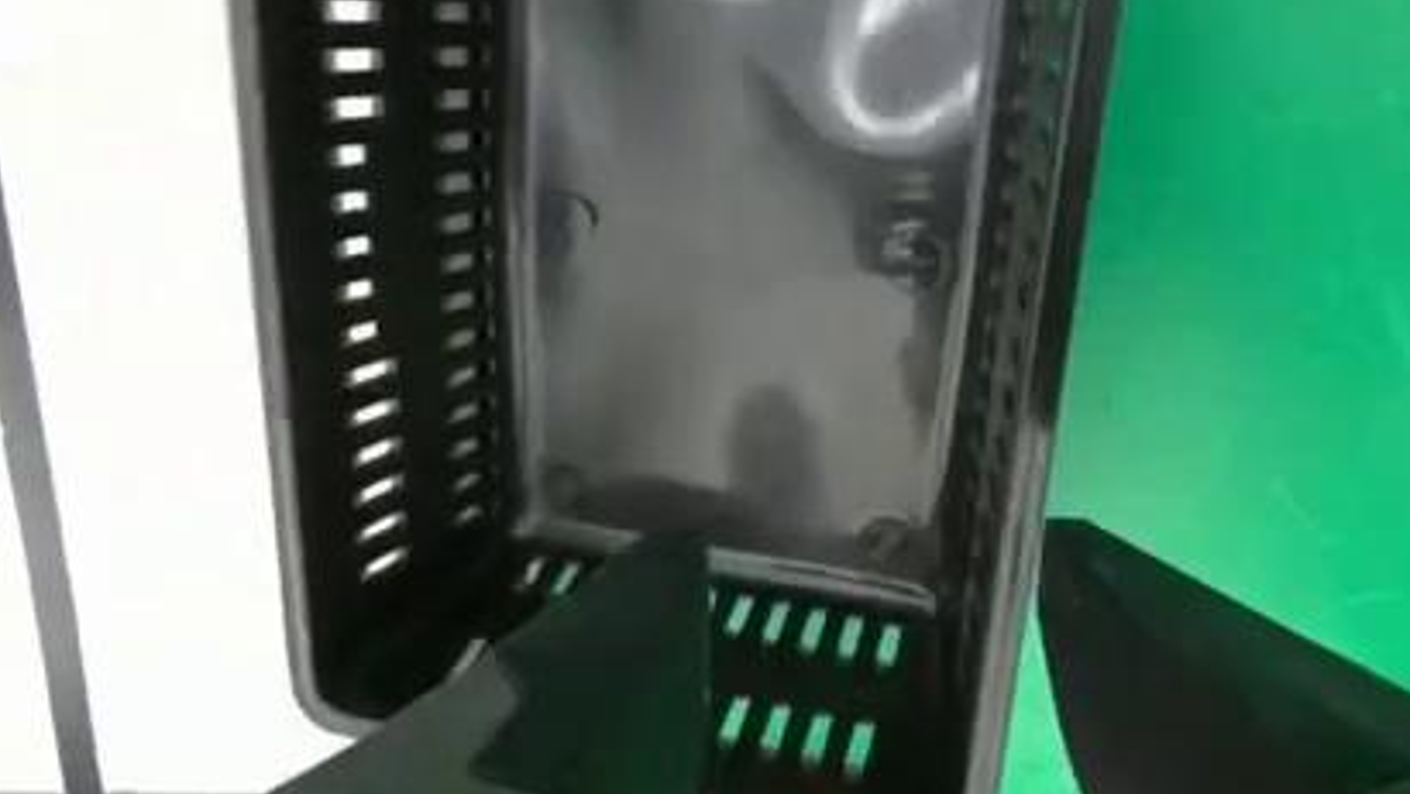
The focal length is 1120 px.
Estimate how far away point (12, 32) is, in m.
0.23
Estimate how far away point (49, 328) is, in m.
0.25
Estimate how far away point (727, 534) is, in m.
0.21
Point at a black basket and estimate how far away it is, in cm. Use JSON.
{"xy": [689, 314], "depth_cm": 20.1}
